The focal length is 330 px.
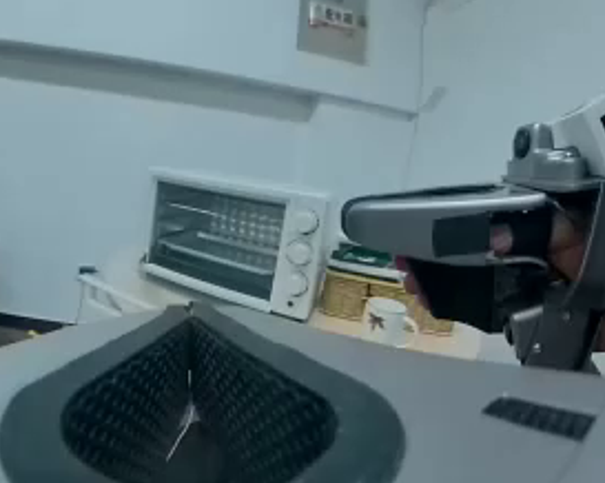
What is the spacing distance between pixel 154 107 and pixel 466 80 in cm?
168.7

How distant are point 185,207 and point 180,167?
0.888 meters

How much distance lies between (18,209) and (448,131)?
2326 millimetres

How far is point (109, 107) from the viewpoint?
1.318 metres

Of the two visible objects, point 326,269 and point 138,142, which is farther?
point 138,142

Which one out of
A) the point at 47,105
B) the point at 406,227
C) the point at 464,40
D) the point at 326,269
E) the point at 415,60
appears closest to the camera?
the point at 406,227

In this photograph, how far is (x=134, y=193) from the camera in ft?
4.950

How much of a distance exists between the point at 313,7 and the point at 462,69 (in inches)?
35.25

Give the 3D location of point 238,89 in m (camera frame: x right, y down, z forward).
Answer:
(-0.301, -0.781, 1.609)

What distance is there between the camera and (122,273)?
79.0 cm

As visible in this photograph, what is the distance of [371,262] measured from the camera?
827 mm

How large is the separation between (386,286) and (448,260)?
0.634 meters

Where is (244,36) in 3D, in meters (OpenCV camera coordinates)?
(-0.225, -0.981, 1.417)

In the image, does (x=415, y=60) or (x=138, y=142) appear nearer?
(x=138, y=142)

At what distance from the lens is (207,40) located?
133.4 cm

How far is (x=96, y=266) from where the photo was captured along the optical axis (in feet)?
5.022

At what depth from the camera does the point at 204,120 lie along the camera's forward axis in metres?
1.572

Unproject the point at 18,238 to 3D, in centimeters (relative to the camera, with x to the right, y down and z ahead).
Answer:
(-136.9, 7.3, 129.4)

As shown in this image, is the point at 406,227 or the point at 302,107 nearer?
the point at 406,227

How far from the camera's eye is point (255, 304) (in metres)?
0.745

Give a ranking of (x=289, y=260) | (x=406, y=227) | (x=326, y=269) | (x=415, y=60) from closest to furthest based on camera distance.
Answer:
1. (x=406, y=227)
2. (x=289, y=260)
3. (x=326, y=269)
4. (x=415, y=60)

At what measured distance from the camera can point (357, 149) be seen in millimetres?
1918

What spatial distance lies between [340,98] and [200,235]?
1.318 metres
